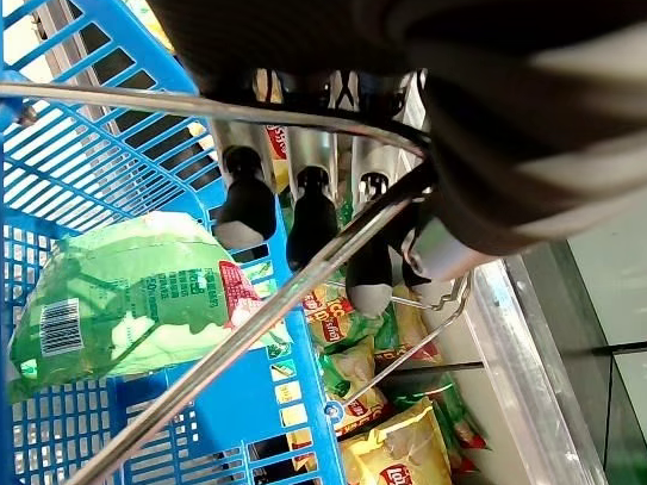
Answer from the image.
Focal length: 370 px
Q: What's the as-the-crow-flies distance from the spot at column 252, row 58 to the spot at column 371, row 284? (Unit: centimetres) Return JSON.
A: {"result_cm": 6.2}
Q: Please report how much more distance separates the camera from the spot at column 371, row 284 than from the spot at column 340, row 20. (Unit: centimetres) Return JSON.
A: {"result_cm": 4.4}
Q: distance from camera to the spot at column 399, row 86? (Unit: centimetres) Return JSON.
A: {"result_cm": 9.2}
